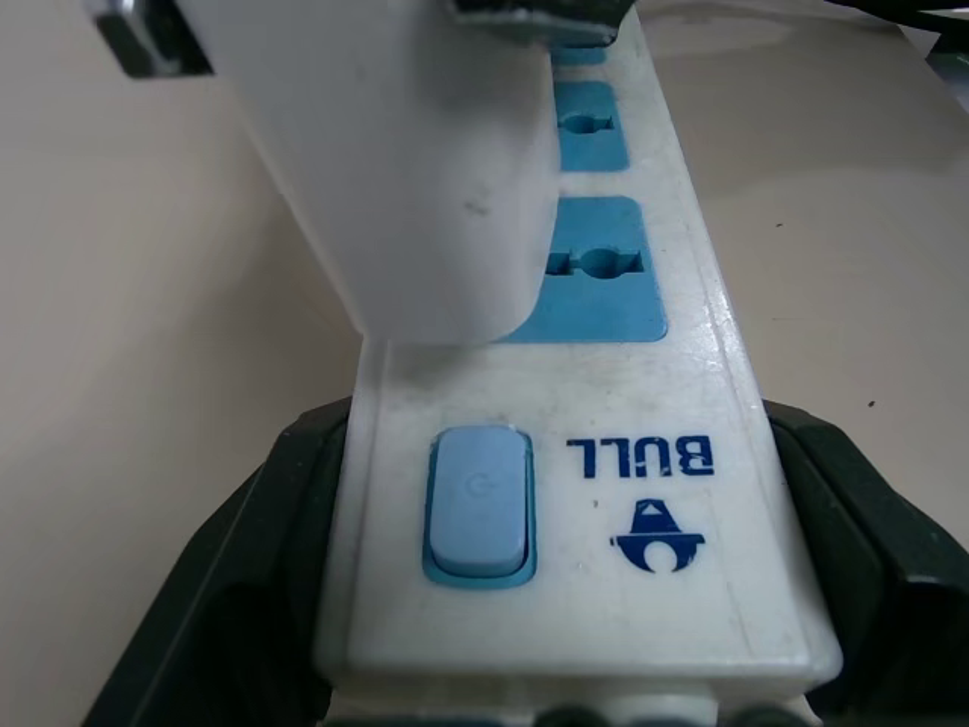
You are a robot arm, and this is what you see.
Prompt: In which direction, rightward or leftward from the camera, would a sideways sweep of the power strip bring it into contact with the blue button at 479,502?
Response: leftward

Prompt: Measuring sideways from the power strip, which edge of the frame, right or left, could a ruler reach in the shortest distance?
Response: right

